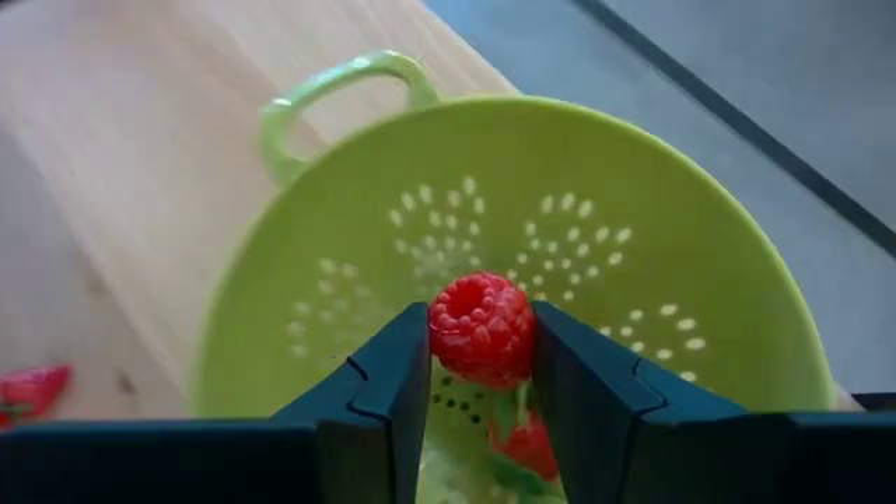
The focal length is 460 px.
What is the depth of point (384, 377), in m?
0.07
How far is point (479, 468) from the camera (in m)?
0.15
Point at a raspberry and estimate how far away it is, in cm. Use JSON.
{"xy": [480, 310], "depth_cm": 9.8}
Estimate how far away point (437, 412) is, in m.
0.16
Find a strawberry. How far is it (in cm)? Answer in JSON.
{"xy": [32, 385], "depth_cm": 28.5}
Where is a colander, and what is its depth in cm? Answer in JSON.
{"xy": [518, 186], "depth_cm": 15.6}
